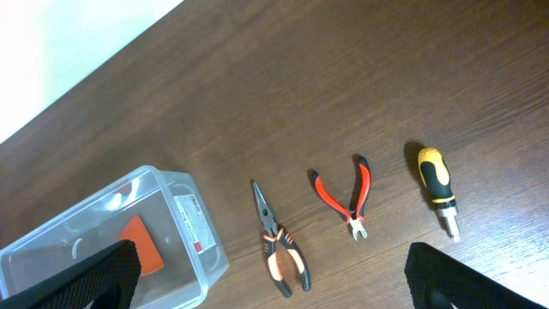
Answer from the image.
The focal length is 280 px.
Looking at a transparency of this image from its reverse side, is the handle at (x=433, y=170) to the right or left?
left
Suppose a grasp at the current spot misses the handle. Seen from the camera, which side of the handle did the empty grasp land on, left or right?
left
